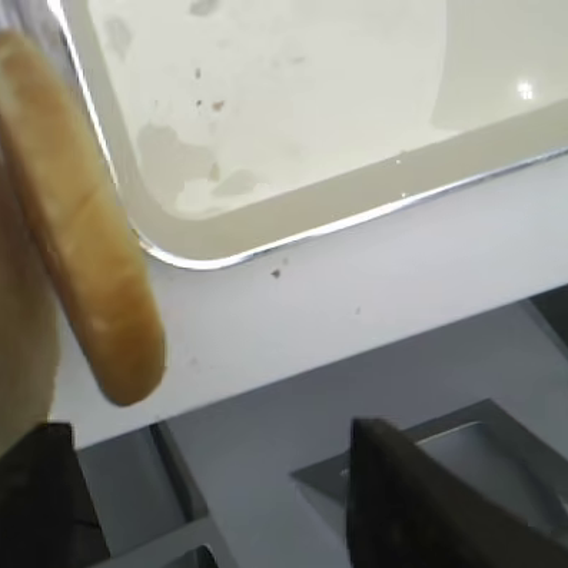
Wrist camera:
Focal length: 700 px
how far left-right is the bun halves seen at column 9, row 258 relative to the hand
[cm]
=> Left 5.3 cm
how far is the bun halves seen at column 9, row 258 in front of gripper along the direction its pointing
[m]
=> 0.075 m
